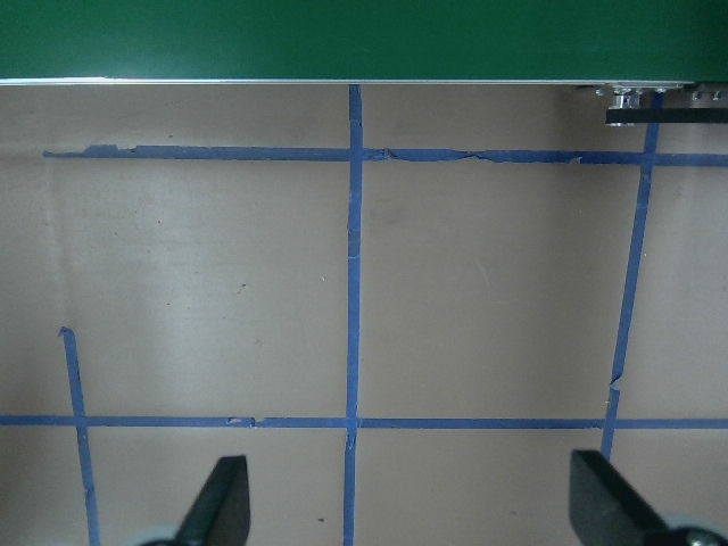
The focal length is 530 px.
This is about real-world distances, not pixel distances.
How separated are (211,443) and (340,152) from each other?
11.38 inches

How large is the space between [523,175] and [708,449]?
32.3 cm

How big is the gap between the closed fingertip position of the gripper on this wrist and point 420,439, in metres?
0.348

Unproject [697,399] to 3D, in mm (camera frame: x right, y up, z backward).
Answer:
(306, -117, -487)

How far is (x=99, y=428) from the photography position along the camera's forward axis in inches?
19.05

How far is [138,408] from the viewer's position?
480 millimetres

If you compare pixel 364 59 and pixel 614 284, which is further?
pixel 614 284

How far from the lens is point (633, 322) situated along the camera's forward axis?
1.533 ft

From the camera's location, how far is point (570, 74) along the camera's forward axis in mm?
345

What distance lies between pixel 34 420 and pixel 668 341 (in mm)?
577

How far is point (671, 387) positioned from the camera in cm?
48.3

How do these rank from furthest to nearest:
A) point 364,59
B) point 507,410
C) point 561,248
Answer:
point 507,410 → point 561,248 → point 364,59

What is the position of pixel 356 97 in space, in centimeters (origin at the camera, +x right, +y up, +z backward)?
(-0.8, 13.9, -41.7)

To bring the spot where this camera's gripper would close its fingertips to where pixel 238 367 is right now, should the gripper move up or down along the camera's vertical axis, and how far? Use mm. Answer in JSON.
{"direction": "down", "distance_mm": 27}

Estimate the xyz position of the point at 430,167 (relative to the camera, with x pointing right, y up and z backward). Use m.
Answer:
(0.052, 0.086, -0.431)

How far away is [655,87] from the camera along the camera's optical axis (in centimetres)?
34.9

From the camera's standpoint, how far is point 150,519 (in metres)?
0.508

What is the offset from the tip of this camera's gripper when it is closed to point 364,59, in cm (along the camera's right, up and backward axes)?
(-1.3, 19.6, -18.2)

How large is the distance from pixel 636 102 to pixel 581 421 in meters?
0.284

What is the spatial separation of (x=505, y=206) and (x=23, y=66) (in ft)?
1.183

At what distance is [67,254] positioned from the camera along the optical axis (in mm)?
443

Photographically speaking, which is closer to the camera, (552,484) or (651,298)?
(651,298)

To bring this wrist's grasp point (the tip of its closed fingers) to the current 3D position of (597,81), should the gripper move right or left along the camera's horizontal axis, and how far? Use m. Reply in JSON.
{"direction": "right", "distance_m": 0.140}

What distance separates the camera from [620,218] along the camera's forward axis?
444mm

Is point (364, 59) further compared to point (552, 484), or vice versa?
point (552, 484)

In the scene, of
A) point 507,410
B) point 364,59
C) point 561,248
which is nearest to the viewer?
point 364,59
